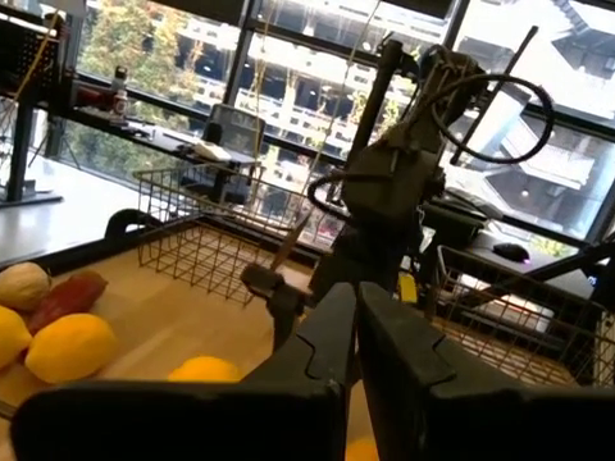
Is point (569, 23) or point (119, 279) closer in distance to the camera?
point (119, 279)

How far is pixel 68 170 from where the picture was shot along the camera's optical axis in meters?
3.720

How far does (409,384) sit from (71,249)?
533mm

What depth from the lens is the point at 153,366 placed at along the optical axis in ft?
1.233

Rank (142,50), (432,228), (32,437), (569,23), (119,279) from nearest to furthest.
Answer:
(32,437), (119,279), (432,228), (569,23), (142,50)

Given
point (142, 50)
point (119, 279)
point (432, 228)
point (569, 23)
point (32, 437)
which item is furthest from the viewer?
point (142, 50)

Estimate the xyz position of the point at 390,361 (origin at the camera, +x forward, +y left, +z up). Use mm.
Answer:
(71, -14, -23)

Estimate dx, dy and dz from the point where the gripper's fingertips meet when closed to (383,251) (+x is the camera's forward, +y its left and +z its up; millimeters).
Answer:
(240, -53, 2)

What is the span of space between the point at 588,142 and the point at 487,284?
116.06 inches

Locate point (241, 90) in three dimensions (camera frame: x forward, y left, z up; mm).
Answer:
(3436, 544, 1158)

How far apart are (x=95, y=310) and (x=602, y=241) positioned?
2.518 ft

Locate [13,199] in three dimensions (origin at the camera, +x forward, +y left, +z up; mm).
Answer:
(2747, 1955, 209)

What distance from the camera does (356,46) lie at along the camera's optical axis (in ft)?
10.656

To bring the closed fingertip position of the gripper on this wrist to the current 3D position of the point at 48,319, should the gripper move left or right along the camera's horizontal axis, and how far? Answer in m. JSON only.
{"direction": "left", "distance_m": 0.233}

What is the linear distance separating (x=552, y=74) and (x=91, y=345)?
11.726 ft

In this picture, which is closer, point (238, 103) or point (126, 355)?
point (126, 355)

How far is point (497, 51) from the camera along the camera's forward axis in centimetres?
307.6

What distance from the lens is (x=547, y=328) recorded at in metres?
0.746

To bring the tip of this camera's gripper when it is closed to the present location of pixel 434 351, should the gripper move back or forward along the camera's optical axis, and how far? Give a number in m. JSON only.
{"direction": "back", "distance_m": 0.040}

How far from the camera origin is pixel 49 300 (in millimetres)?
375

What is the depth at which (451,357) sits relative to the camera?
6.7 cm

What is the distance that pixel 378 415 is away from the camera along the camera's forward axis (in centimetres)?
7.8

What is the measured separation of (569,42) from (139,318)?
358.3cm

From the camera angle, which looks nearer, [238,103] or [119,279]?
[119,279]

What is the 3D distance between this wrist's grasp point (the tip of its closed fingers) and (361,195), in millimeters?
212

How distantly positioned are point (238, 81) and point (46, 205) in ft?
5.658

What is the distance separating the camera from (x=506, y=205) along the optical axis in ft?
10.725
